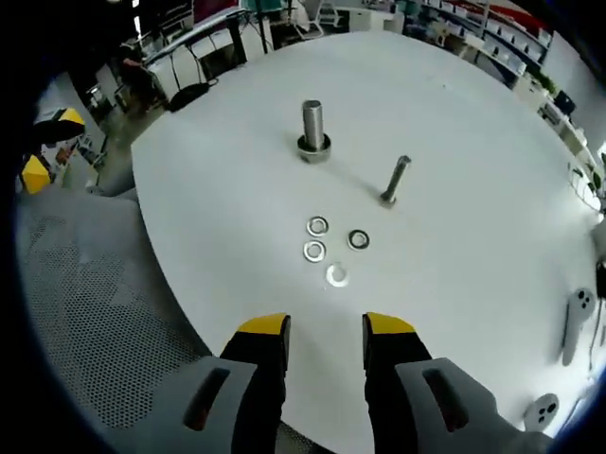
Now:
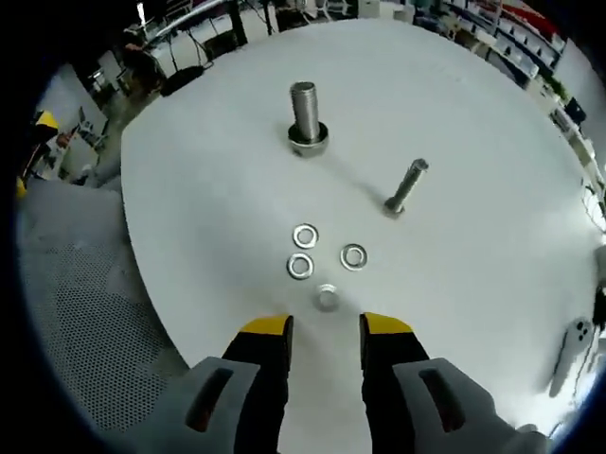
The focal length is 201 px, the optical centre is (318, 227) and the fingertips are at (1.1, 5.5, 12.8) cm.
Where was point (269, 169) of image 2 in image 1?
[282, 175]
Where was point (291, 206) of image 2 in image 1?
[302, 206]
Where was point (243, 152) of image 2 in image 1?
[258, 161]
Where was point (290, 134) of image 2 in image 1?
[299, 144]
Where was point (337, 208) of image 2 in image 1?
[342, 203]
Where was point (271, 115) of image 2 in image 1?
[279, 127]
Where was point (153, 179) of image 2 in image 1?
[171, 188]
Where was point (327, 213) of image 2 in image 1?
[333, 207]
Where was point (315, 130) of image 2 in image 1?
[320, 140]
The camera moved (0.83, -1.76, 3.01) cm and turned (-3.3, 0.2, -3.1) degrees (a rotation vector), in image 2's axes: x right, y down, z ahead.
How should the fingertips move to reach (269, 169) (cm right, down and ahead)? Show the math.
Same point in image 1: (282, 175)
Lens distortion: small
With the camera's turn undone = (282, 175) rotated by (3.3, -0.2, 3.1) degrees = (284, 160)
Parallax in x = 284 - 269 = 15 px
Pixels from centre = 284 - 318 = -34 px
Depth = (focal length × move right - pixels from centre × move ahead) / parallax = (201 × 0.83 - (-34) × 3.01) / 15 = (166.83 - (-102.34)) / 15 = 269.17 / 15 = 17.9 cm
Right of the camera ≈ -4.6 cm
Down from the camera ≈ -5.4 cm
Offset = (right, down, depth) - fingertips = (-4.6, -5.4, 17.9) - (1.1, 5.5, 12.8) = (-5.7, -10.9, 5.1) cm
Between the fingers? no
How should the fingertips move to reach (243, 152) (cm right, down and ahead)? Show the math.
Same point in image 1: (258, 161)
Lens distortion: too large to triangulate
Depth ≈ 17.9 cm
Right of the camera ≈ -7.3 cm
Down from the camera ≈ -7.4 cm
Offset = (right, down, depth) - fingertips = (-7.3, -7.4, 17.9) - (1.1, 5.5, 12.8) = (-8.4, -12.9, 5.1) cm
Between the fingers? no
